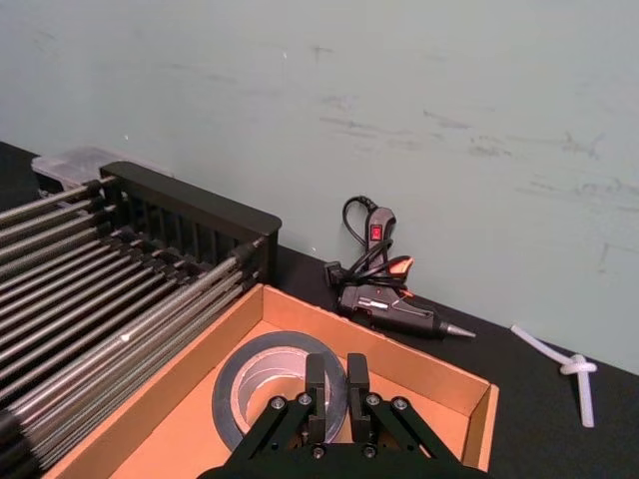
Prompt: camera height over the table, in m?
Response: The camera is at 0.258 m.

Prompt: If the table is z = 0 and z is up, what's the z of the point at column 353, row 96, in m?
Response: It's 0.185 m up.

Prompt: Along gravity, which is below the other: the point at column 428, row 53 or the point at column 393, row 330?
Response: The point at column 393, row 330 is lower.

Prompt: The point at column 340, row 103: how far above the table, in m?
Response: Its height is 0.177 m.

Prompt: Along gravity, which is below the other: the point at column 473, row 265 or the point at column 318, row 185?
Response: The point at column 473, row 265 is lower.

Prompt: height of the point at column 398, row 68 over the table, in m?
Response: Its height is 0.214 m.

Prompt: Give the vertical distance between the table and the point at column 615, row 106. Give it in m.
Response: Its height is 0.214 m.

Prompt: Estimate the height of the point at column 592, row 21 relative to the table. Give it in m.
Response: Its height is 0.261 m.

